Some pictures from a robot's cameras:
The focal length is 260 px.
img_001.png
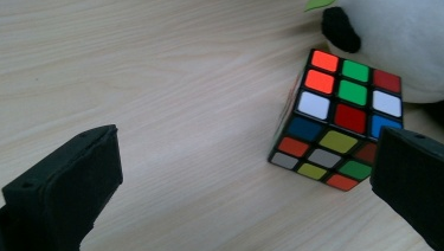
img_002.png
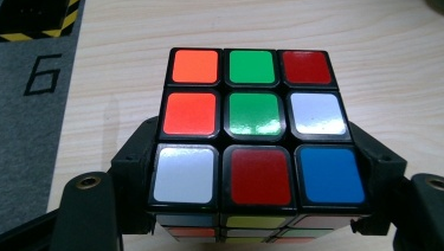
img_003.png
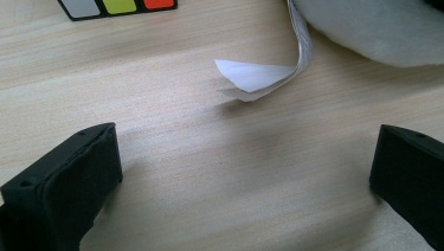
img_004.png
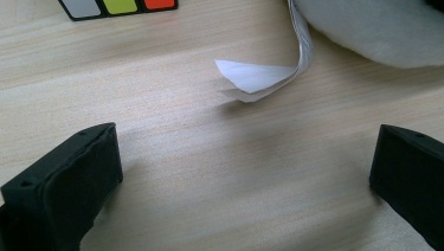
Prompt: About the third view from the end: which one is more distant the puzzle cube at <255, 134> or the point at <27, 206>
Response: Between the point at <27, 206> and the puzzle cube at <255, 134>, the one that lies farther from the camera is the point at <27, 206>.

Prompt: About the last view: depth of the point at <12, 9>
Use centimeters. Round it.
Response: The range from the camera to the point at <12, 9> is 14 centimetres.

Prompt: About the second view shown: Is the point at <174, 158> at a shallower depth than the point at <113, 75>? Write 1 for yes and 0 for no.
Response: 1

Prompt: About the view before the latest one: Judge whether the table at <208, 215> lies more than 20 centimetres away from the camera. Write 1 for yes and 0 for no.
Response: 0

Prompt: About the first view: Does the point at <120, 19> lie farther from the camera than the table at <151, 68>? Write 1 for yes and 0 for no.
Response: 1

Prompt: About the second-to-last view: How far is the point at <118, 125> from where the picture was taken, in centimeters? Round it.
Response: The estimated depth of the point at <118, 125> from the camera is 11 centimetres.

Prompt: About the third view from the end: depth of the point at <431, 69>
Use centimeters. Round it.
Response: From the lens, the point at <431, 69> is about 19 centimetres away.

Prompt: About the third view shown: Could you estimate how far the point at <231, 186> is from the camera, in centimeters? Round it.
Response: Relative to the camera, the point at <231, 186> sits at a depth of 10 centimetres.

